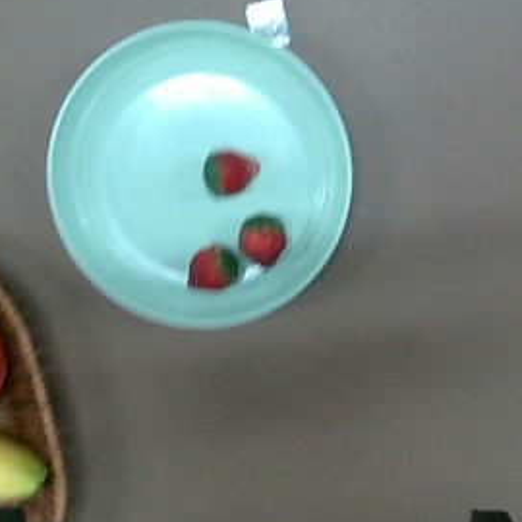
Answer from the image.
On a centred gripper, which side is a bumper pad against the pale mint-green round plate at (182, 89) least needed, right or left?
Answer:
right
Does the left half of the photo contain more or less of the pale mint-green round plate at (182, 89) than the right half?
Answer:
more
